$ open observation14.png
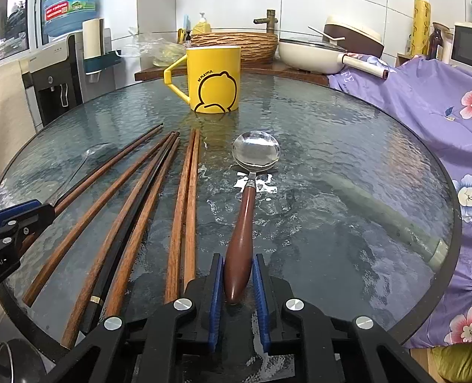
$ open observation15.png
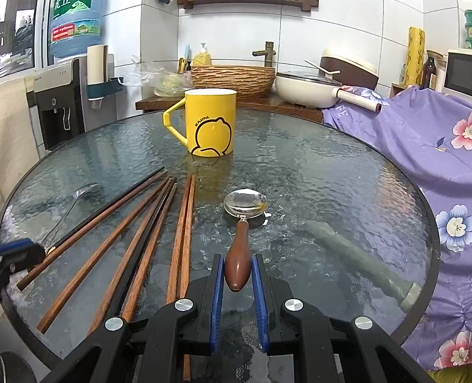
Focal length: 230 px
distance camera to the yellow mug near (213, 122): 34.8 cm
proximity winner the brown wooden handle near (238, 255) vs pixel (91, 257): The brown wooden handle near (238, 255)
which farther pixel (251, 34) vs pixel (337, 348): Pixel (251, 34)
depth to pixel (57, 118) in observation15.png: 78.9 cm
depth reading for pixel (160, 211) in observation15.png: 24.5 cm
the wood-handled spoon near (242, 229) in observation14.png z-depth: 14.6 cm
